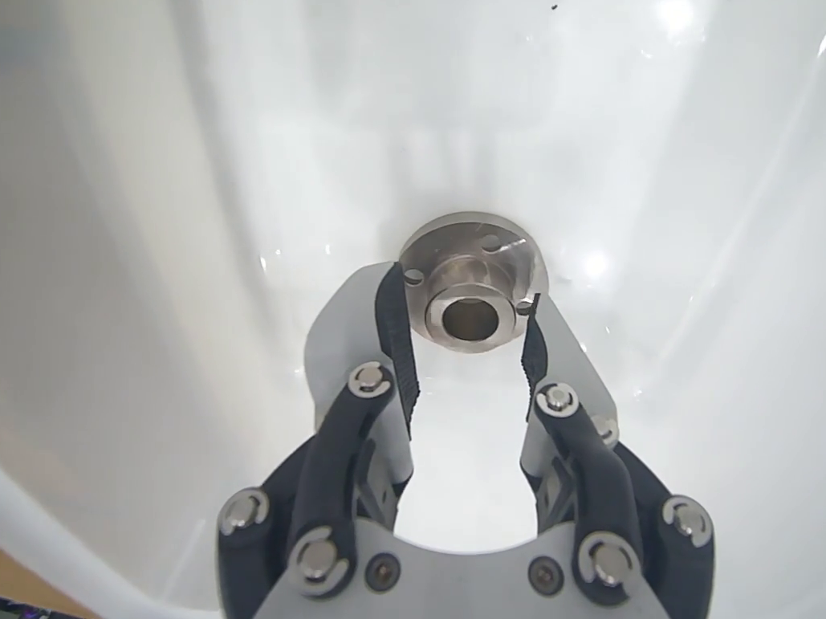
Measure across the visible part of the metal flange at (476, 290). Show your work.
Real span ≈ 5.0 cm
Edge pixels: (460, 212), (489, 350)
Apparent span = √((489 - 460)² + (350 - 212)²) = 141 px
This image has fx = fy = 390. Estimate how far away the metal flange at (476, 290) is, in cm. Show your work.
Depth = focal length · real span / apparent span = 390 · 5.0 / 141 = 13.8 cm
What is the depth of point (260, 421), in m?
0.197
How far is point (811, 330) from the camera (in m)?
0.159
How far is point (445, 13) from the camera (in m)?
0.097
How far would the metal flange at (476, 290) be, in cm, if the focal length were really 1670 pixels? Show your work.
Depth = focal length · real span / apparent span = 1670 · 5.0 / 141 = 59.2 cm
